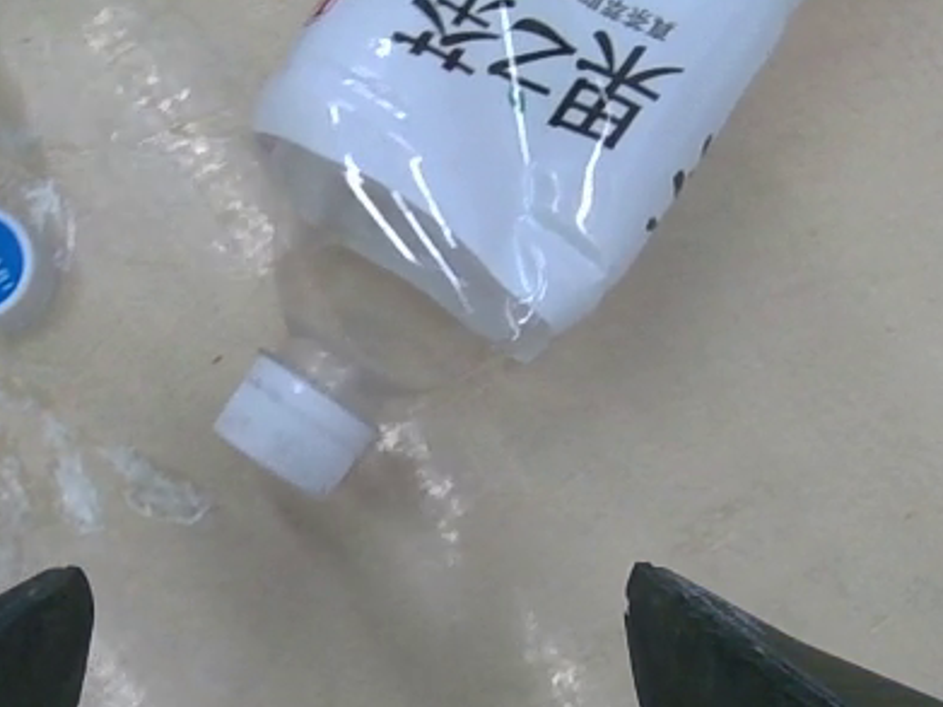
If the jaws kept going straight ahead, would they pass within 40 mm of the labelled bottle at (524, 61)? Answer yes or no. no
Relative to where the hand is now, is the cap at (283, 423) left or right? left
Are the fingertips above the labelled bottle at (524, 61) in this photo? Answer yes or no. no
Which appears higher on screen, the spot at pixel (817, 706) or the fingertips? the fingertips
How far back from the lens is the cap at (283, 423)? about 196 mm
